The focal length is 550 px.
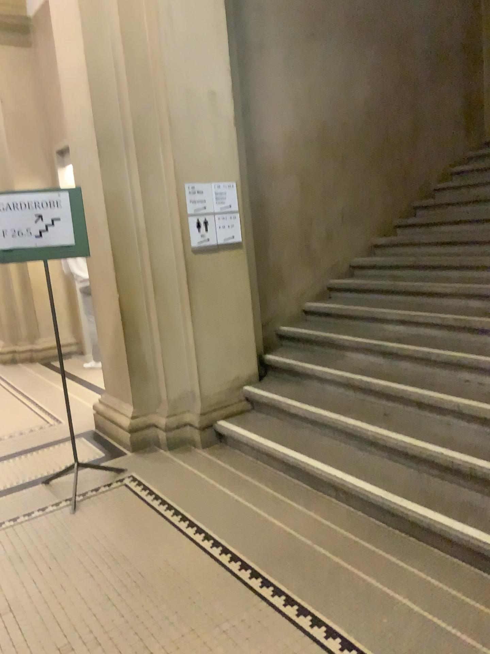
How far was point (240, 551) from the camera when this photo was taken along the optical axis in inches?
101

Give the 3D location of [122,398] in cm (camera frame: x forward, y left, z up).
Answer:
(404, 91, -54)

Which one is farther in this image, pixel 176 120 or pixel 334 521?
pixel 176 120

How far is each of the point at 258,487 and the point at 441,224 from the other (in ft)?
10.1

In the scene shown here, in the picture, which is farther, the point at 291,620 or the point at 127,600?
the point at 127,600

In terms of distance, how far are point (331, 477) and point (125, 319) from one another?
187 cm

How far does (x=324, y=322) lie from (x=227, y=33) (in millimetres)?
2301

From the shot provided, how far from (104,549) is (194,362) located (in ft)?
4.98

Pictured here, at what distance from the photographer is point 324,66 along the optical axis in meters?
4.76

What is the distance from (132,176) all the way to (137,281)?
2.32ft

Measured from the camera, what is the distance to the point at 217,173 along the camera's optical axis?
3.81 meters

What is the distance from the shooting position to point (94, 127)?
11.9ft

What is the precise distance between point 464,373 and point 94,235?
8.50 feet

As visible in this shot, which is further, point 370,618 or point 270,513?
point 270,513

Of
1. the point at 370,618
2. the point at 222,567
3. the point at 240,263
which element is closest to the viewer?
the point at 370,618

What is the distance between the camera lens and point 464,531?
230 cm

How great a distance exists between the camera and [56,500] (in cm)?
322

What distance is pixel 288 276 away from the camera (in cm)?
469

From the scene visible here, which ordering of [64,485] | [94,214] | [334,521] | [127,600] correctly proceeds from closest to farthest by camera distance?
[127,600], [334,521], [64,485], [94,214]

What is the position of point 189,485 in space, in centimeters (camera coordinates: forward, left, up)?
(328, 34, -96)

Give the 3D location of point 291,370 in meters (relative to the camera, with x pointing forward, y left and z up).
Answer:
(4.13, -0.34, -0.34)

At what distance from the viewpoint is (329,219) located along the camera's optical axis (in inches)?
196

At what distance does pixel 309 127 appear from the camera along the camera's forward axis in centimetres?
470
